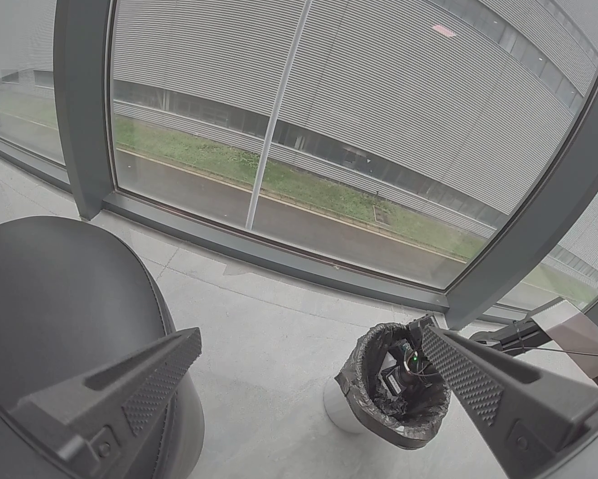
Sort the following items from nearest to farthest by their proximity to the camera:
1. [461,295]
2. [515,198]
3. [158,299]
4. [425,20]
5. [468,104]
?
[158,299] < [425,20] < [468,104] < [515,198] < [461,295]

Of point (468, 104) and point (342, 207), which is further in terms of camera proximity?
point (342, 207)

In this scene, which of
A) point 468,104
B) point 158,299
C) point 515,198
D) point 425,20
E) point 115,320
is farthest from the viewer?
point 515,198

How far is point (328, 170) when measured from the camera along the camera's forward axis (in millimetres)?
633

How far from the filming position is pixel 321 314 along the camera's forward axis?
72.9 cm

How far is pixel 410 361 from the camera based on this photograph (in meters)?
0.472

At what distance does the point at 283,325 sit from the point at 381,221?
0.433 m

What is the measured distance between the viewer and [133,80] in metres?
0.505

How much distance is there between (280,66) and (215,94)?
0.616 ft

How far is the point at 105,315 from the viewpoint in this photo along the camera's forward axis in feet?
0.503

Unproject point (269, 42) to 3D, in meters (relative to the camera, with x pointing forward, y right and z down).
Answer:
(0.435, -0.074, -0.456)

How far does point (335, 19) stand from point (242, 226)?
0.664 m

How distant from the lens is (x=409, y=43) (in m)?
0.394

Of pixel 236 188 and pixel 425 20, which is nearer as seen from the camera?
pixel 425 20

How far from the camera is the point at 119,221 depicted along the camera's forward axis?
2.378 ft

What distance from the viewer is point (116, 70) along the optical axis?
48.4 centimetres

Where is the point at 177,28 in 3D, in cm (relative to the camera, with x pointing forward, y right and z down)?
(41.4, -31.7, -52.0)

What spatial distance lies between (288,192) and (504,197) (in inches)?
27.96

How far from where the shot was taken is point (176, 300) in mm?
614

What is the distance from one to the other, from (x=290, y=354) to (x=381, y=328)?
0.273 meters

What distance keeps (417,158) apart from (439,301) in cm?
59.0

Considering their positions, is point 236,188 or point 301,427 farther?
point 236,188

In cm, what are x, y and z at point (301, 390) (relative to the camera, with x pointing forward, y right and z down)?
(54.7, 0.2, 38.5)
